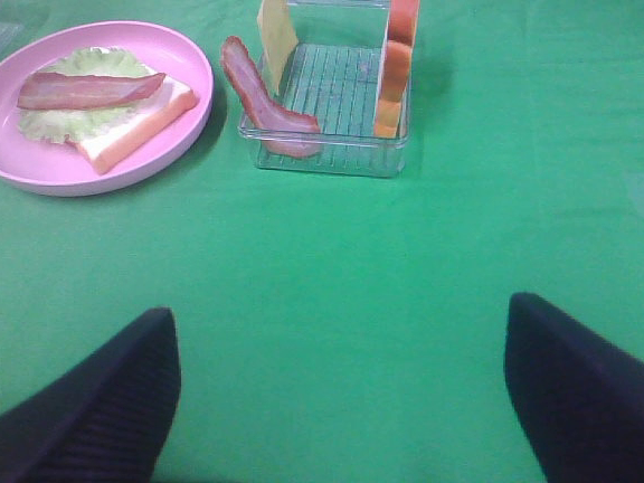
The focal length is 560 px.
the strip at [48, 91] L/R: left
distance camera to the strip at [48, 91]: 18.7 inches
